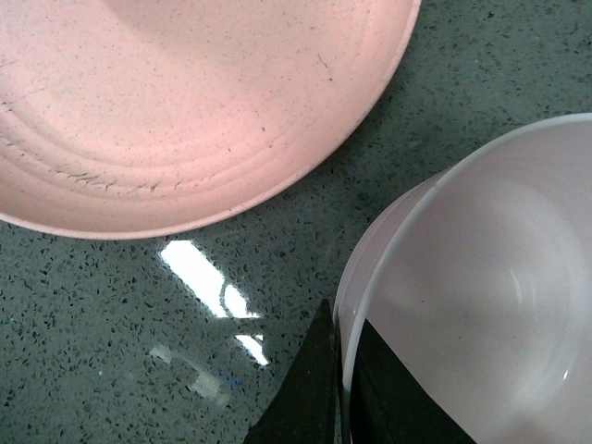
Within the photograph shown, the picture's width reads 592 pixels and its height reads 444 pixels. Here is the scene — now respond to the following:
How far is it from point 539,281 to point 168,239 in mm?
145

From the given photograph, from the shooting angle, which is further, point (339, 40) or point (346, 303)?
point (339, 40)

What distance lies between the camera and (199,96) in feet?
0.505

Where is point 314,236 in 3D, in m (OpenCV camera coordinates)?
(0.007, 0.004, 0.154)

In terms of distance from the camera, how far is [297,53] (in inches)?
6.04

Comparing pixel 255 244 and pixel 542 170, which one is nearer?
pixel 542 170

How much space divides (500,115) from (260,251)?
118 millimetres

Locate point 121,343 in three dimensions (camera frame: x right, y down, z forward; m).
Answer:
(-0.072, 0.048, 0.151)

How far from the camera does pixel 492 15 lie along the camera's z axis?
0.160 meters

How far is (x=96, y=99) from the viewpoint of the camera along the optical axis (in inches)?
6.11

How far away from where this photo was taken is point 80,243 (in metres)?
0.156

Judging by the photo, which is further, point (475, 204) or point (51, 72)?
point (51, 72)

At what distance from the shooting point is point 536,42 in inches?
6.23

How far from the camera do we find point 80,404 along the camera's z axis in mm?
150

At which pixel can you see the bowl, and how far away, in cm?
(436, 185), 7.7 cm

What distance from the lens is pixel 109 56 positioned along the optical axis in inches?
6.13

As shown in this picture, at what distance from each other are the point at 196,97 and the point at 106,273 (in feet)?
0.272

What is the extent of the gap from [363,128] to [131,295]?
0.121 m
